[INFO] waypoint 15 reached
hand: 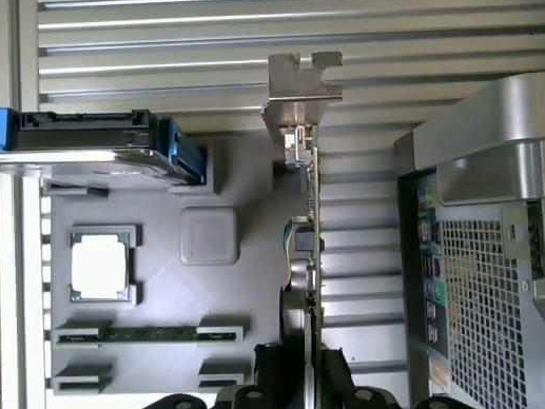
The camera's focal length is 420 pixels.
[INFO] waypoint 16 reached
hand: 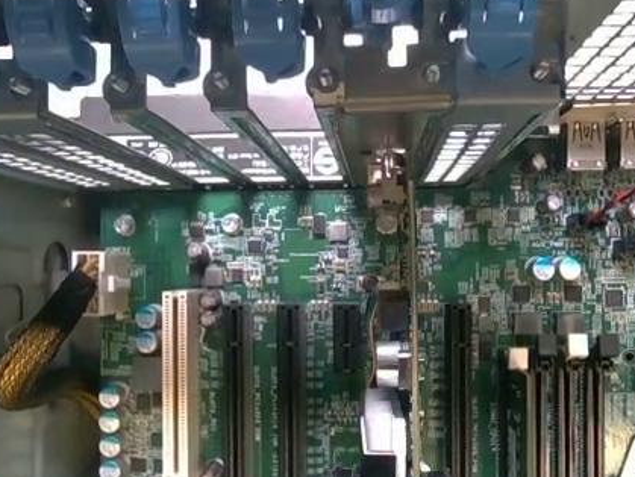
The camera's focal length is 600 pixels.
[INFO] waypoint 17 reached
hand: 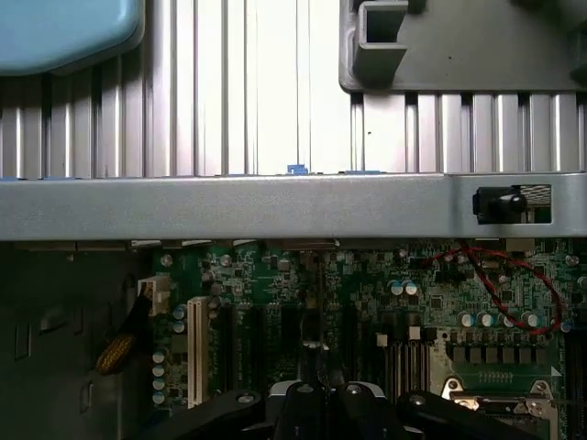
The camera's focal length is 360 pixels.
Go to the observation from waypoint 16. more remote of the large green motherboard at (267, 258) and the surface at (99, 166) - the large green motherboard at (267, 258)
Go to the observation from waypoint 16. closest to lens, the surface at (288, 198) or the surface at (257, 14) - the surface at (257, 14)
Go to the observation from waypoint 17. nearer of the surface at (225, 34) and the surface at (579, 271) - the surface at (579, 271)
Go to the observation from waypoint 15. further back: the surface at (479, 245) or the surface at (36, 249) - the surface at (36, 249)
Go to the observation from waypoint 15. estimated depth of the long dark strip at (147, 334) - 322 mm
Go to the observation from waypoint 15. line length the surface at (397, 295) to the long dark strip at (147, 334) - 207 mm
